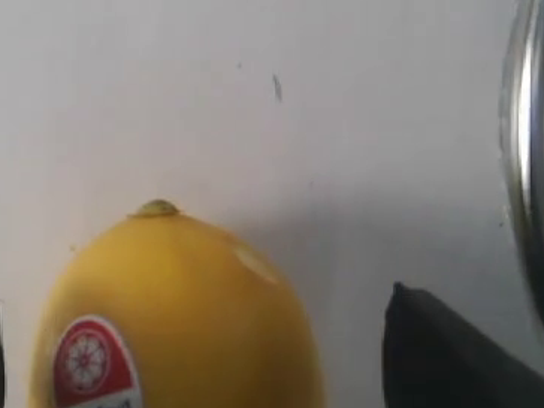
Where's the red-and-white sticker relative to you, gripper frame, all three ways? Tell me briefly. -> Travel 1.6 cm to the left, 1.0 cm down and 0.2 cm back.
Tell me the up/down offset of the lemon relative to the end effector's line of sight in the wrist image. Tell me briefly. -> That's 1.0 cm down, gripper frame.
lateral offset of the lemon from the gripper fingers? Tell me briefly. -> From here, 0.3 cm to the left.
